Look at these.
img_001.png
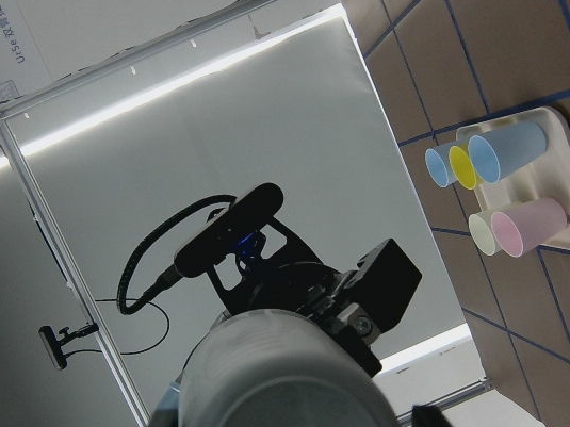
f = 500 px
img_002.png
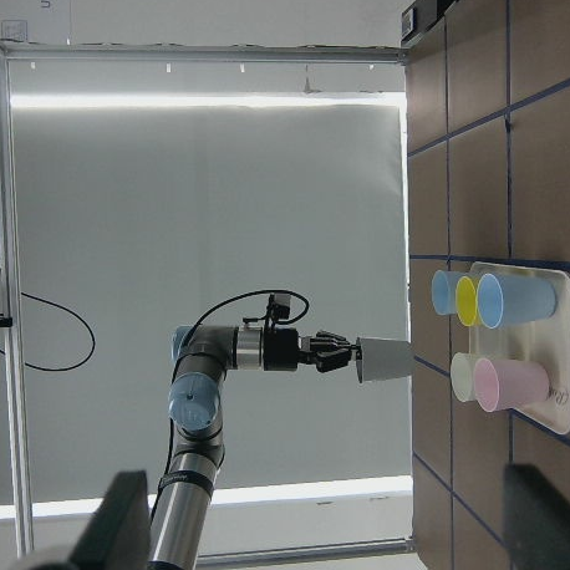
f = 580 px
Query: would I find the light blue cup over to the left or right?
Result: right
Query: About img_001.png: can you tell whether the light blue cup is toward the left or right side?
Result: right
